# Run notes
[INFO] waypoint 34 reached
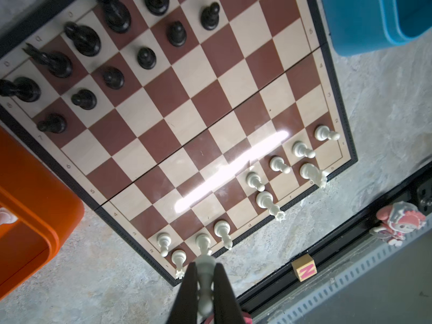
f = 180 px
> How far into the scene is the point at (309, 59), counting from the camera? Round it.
It's roughly 0.19 metres from the lens.
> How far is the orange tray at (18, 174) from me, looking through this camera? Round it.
Looks like 0.14 metres.
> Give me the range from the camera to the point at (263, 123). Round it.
Around 0.20 metres.
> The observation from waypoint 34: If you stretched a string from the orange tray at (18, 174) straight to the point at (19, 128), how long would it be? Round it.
About 0.04 metres, straight-line.
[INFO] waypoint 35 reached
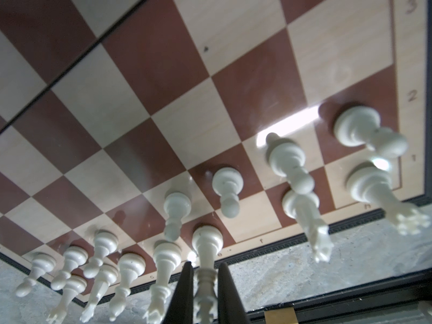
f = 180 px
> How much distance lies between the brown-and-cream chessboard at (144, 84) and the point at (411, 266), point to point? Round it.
About 0.24 metres.
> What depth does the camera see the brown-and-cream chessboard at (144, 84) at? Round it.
Roughly 0.07 metres.
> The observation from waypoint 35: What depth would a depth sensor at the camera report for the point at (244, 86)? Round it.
0.08 metres, roughly.
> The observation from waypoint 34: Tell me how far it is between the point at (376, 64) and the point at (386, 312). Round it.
0.46 metres
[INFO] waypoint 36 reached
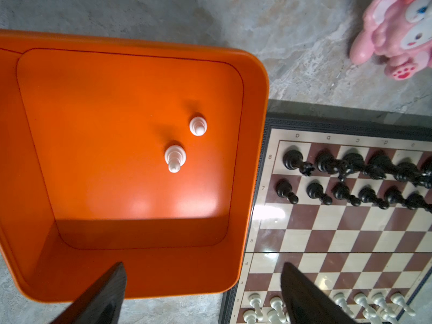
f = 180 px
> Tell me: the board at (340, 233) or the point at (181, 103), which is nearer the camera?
The point at (181, 103), by the look of it.
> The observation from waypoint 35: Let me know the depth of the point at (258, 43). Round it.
Around 0.07 metres.
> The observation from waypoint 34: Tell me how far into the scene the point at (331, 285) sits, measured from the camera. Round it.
Maybe 0.33 metres.
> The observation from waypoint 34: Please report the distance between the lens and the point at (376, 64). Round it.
0.23 metres, roughly.
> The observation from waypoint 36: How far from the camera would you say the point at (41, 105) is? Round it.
Approximately 0.14 metres.
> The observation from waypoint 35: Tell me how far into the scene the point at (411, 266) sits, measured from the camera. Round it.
The camera is 0.16 metres from the point at (411, 266).
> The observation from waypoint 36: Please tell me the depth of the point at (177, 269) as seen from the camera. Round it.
About 0.18 metres from the camera.
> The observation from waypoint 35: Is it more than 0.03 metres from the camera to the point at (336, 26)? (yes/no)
Yes
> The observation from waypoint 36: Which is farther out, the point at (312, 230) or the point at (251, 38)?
I'd go with the point at (312, 230).
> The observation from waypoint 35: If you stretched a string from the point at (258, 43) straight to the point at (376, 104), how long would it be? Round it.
Looks like 0.06 metres.
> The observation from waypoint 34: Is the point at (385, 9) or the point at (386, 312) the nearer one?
That's the point at (385, 9).
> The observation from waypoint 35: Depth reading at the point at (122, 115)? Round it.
The point at (122, 115) sits about 0.08 metres away.
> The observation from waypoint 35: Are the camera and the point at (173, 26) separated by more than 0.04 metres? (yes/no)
Yes
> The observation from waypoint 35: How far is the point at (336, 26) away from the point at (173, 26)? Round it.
I get 0.06 metres.
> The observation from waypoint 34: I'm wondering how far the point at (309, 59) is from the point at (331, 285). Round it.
About 0.34 metres.
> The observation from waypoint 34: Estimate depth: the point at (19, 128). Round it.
Roughly 0.14 metres from the viewpoint.
